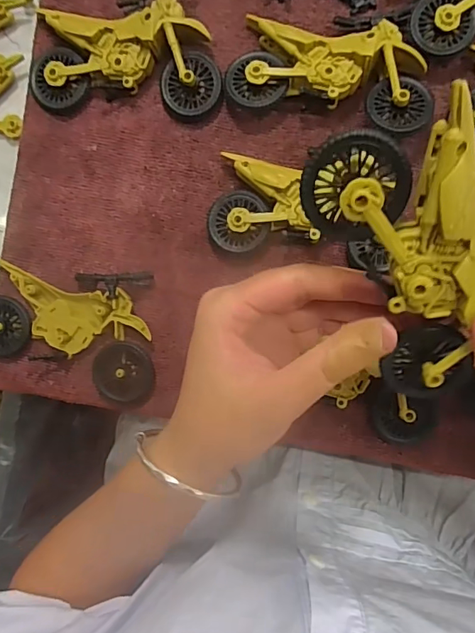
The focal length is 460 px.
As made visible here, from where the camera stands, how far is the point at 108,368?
28.9 centimetres

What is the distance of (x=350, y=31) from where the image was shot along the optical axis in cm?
28.2

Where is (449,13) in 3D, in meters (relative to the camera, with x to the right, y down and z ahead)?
(0.117, -0.166, 0.263)

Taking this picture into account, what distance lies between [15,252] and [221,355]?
0.178 meters

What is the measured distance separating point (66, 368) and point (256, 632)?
187mm

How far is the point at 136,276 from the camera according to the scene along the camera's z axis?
28.7 centimetres

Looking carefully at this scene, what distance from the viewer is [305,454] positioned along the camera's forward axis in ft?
1.211

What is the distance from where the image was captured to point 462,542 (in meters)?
0.351

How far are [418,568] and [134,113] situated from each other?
0.342 m

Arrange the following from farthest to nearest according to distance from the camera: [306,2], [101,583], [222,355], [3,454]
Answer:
[3,454], [306,2], [101,583], [222,355]

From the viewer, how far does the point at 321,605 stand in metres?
0.208

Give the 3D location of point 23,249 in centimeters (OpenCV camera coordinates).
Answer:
(-13.6, -4.2, 29.9)

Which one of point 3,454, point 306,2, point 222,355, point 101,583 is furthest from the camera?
point 3,454

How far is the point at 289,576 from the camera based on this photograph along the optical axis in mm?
238

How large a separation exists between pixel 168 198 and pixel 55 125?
8.5cm

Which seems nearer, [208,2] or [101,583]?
[101,583]

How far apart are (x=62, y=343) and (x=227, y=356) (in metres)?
0.140

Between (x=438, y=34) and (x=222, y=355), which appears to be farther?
(x=438, y=34)

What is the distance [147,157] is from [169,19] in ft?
0.250

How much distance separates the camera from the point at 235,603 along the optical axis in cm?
21.1

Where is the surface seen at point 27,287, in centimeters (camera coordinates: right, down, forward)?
(-13.1, -1.7, 29.2)

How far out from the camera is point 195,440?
0.204m

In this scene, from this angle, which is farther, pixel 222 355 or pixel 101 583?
pixel 101 583
